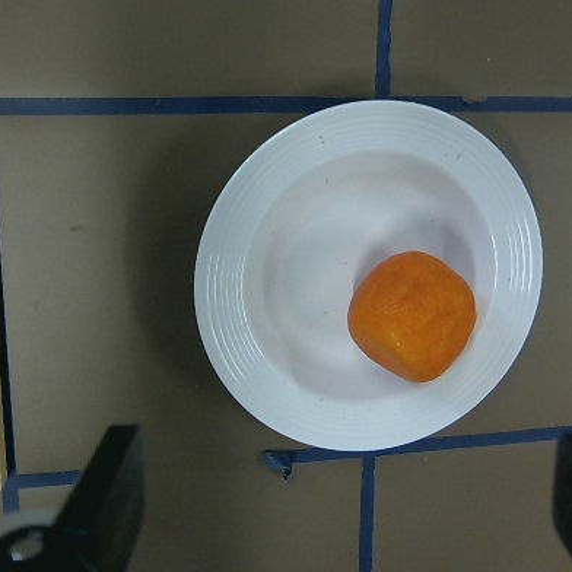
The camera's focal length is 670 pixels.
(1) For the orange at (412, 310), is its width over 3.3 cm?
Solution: yes
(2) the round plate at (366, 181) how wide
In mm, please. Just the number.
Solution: 224
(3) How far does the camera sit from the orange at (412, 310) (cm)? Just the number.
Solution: 40.2
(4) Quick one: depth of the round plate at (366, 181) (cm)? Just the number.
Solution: 42.8
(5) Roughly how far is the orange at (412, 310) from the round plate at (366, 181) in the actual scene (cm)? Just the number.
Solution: 8.6
